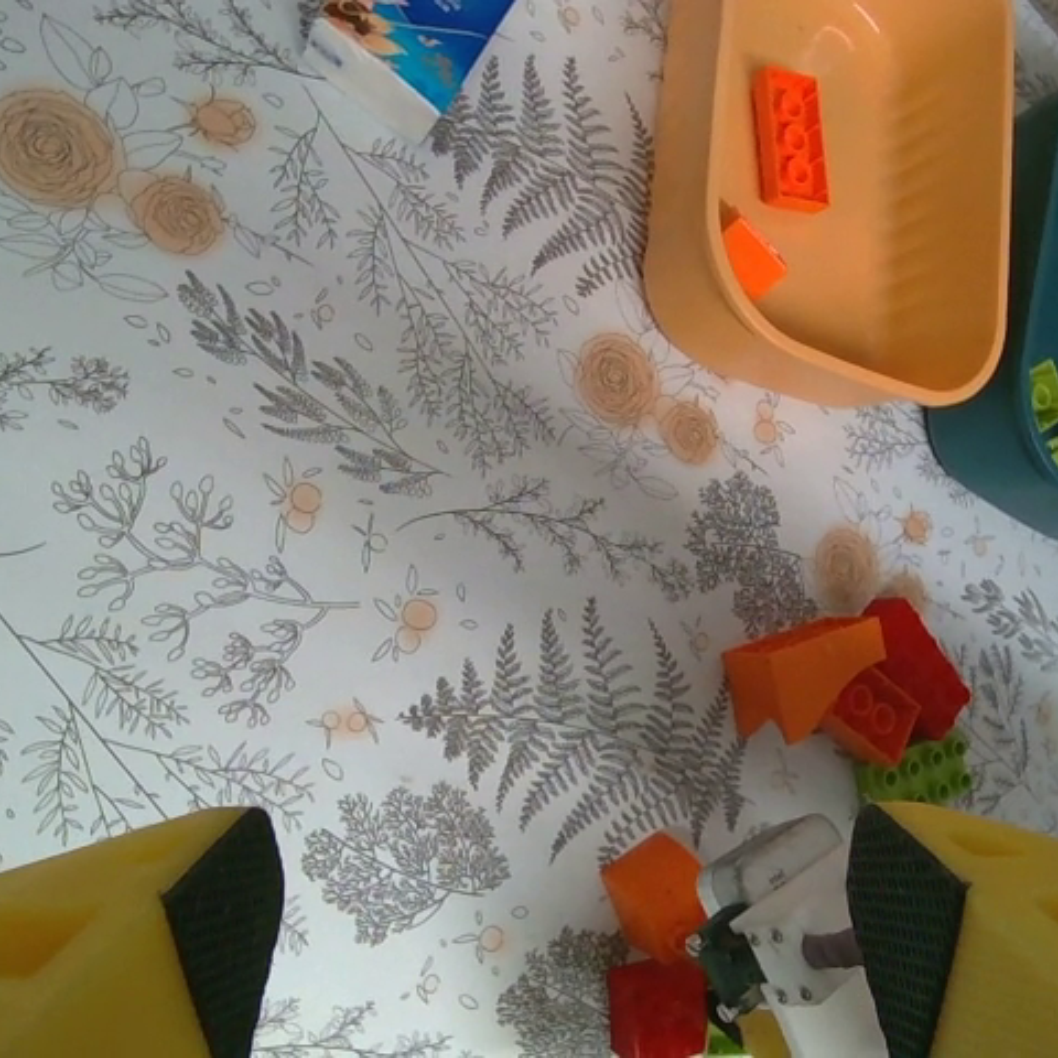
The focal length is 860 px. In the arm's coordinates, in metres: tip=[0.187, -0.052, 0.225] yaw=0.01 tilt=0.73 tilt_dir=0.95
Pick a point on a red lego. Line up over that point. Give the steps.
Red lego: at (915, 666)
Where the gripper would land: (253, 705)
Offset right in the picture ≈ 0.288 m
Offset up in the picture ≈ 0.004 m
Picture right, in the arm's axes = (cos(yaw), sin(yaw)) = (cos(0.01), sin(0.01)) = (1.000, 0.010)
Picture up, in the arm's axes = (-sin(yaw), cos(yaw)) = (-0.010, 1.000)
Move = offset right · picture right + offset up · picture up = 0.288 · (1.000, 0.010) + 0.004 · (-0.010, 1.000) = (0.288, 0.007) m
Target = tip + move = (0.187, -0.052) + (0.288, 0.007) = (0.475, -0.045) m
Distance to move = √(0.288² + 0.007²) = 0.288 m
Lined up to begin with (within 0.02 m)? 0.288 ≥ 0.02, so no
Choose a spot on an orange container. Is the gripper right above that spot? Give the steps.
Orange container: at (884, 309)
Where the gripper would land: (253, 705)
Offset right in the picture ≈ 0.291 m
Offset up in the picture ≈ 0.179 m
Picture right, in the arm's axes = (cos(yaw), sin(yaw)) = (cos(0.01), sin(0.01)) = (1.000, 0.010)
Picture up, in the arm's axes = (-sin(yaw), cos(yaw)) = (-0.010, 1.000)
Move = offset right · picture right + offset up · picture up = 0.291 · (1.000, 0.010) + 0.179 · (-0.010, 1.000) = (0.289, 0.182) m
Target = tip + move = (0.187, -0.052) + (0.289, 0.182) = (0.476, 0.130) m
Distance to move = √(0.289² + 0.182²) = 0.342 m
Lined up (within 0.02 m)? 0.342 ≥ 0.02, so no
